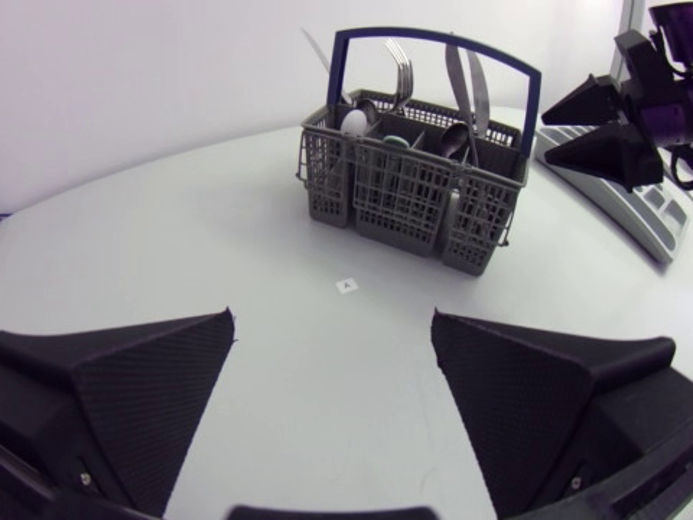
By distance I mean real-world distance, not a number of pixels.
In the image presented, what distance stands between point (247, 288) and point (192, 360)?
0.237 meters

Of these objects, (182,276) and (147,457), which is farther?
(182,276)

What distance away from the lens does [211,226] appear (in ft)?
1.209

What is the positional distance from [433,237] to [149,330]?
29.1cm

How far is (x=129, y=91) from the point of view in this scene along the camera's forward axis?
15.36 inches

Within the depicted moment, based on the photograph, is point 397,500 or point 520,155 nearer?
point 397,500

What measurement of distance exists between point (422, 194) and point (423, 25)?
19.73 inches

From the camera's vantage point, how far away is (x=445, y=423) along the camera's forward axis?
224mm

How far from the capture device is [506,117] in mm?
685

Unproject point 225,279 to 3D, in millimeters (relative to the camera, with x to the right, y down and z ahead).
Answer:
(-121, 21, 314)

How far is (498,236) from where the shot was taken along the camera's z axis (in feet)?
0.942

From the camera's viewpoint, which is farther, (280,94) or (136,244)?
(280,94)

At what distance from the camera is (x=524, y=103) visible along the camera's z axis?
2.745 feet

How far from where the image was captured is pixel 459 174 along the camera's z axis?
0.858 feet

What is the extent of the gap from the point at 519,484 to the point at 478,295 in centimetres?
27.7

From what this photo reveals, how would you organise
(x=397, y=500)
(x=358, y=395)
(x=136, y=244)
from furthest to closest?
1. (x=136, y=244)
2. (x=358, y=395)
3. (x=397, y=500)

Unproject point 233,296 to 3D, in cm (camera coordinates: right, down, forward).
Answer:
(-10.8, 3.6, 30.0)

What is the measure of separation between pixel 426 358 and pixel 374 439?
83 millimetres

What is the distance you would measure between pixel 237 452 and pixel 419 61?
73.4 centimetres

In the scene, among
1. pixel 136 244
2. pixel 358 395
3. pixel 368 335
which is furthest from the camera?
pixel 136 244

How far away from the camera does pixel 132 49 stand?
0.346 m

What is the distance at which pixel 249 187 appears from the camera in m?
0.424

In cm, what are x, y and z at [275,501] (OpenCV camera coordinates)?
(-4.6, 16.9, 17.8)
